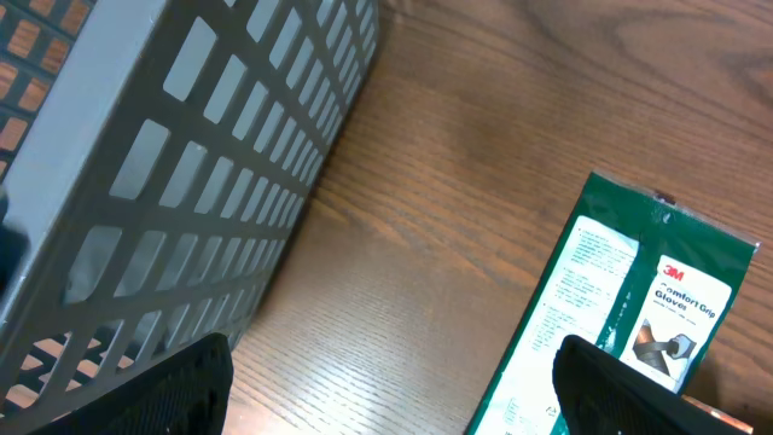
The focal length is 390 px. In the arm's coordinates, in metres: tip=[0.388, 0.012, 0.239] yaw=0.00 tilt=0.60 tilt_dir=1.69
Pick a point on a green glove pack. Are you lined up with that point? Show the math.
Green glove pack: at (643, 278)
Spot straight below the gripper: (410, 297)
Error right in the picture ≈ 0.185 m
Error up in the picture ≈ 0.019 m
Picture right, in the arm's axes = (cos(yaw), sin(yaw)) = (cos(0.00), sin(0.00)) = (1.000, 0.000)
Picture up, in the arm's axes = (-sin(yaw), cos(yaw)) = (0.000, 1.000)
Move = error right × picture right + error up × picture up = 0.185 × (1.000, 0.000) + 0.019 × (0.000, 1.000) = (0.185, 0.019) m
Goal = tip + move = (0.388, 0.012) + (0.185, 0.019) = (0.573, 0.031) m
Length of the move = √(0.185² + 0.019²) = 0.186 m
Lined up (within 0.02 m)? 0.186 ≥ 0.02, so no
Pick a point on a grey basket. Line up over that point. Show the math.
Grey basket: at (170, 157)
Spot straight below the gripper: (410, 297)
Error right in the picture ≈ -0.077 m
Error up in the picture ≈ 0.058 m
Picture right, in the arm's axes = (cos(yaw), sin(yaw)) = (cos(0.00), sin(0.00)) = (1.000, 0.000)
Picture up, in the arm's axes = (-sin(yaw), cos(yaw)) = (0.000, 1.000)
Move = error right × picture right + error up × picture up = -0.077 × (1.000, 0.000) + 0.058 × (0.000, 1.000) = (-0.077, 0.058) m
Goal = tip + move = (0.388, 0.012) + (-0.077, 0.058) = (0.311, 0.070) m
Length of the move = √((-0.077)² + 0.058²) = 0.096 m
Lined up before moving (within 0.02 m)? 0.096 ≥ 0.02, so no
